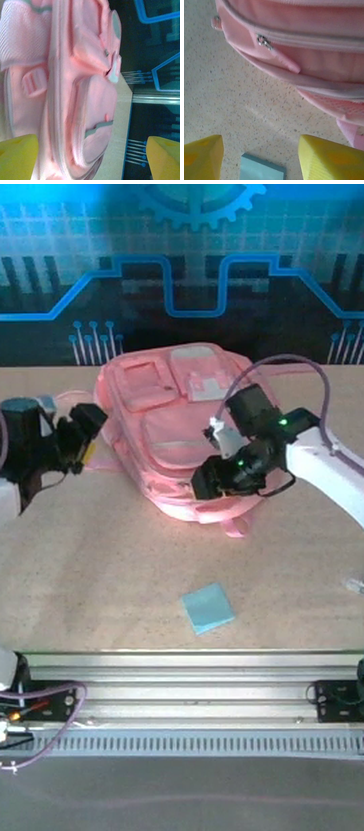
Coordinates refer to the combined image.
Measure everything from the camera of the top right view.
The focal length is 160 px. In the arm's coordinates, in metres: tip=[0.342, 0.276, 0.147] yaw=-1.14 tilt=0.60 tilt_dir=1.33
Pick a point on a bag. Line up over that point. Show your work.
Bag: at (311, 23)
Going straight down, the gripper lands at: (309, 99)
Gap right in the image ≈ 0.019 m
Gap up in the image ≈ 0.074 m
Image right, in the arm's axes = (cos(yaw), sin(yaw)) = (cos(-1.14), sin(-1.14)) = (0.418, -0.909)
Image up, in the arm's axes = (-sin(yaw), cos(yaw)) = (0.909, 0.418)
Move = gap right · image right + gap up · image up = 0.019 · (0.418, -0.909) + 0.074 · (0.909, 0.418) = (0.075, 0.014) m
Target = tip + move = (0.342, 0.276) + (0.075, 0.014) = (0.417, 0.290) m
Length of the move = √(0.075² + 0.014²) = 0.076 m
Lined up to begin with (within 0.02 m)? 0.076 ≥ 0.02, so no
